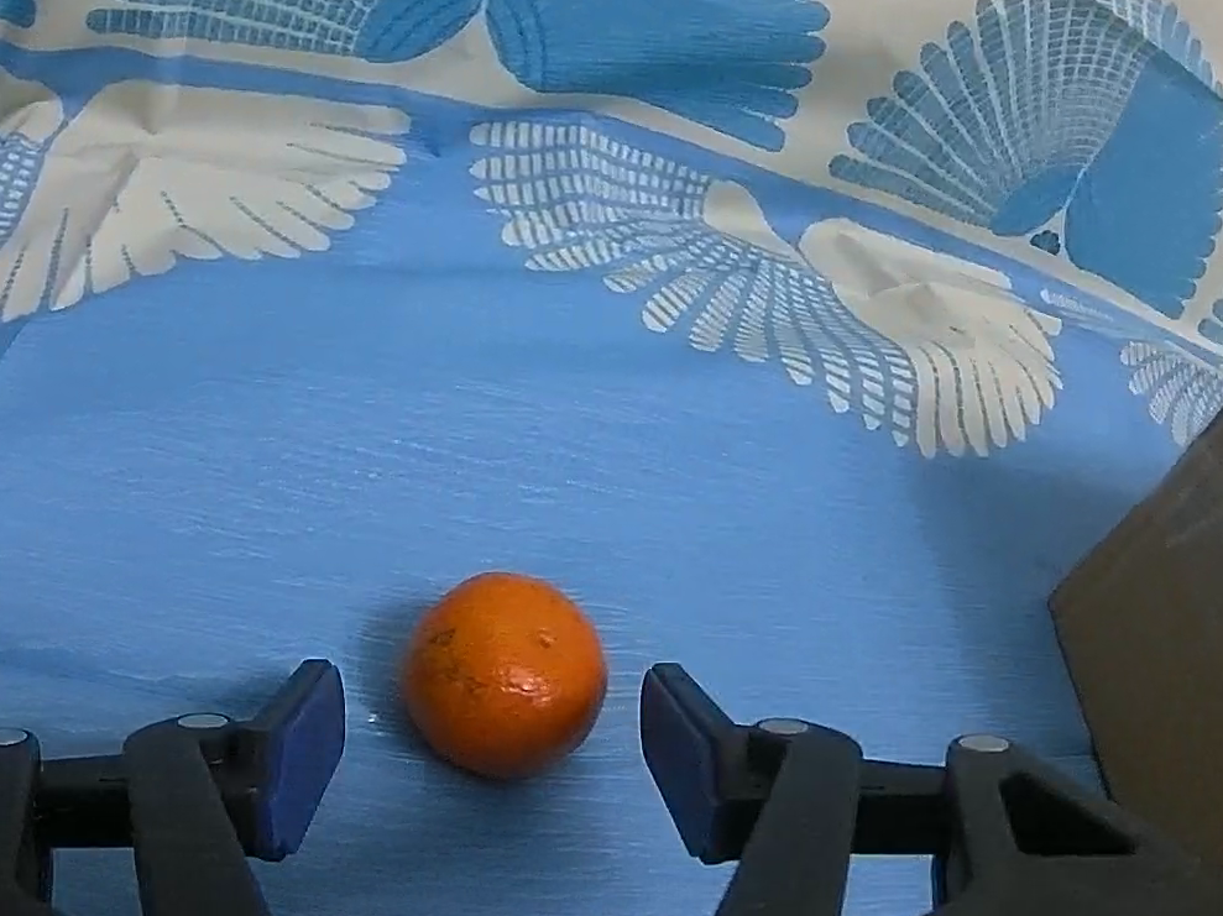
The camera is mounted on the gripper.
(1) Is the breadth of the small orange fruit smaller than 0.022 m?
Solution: No.
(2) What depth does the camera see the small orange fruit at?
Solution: Around 0.162 m.
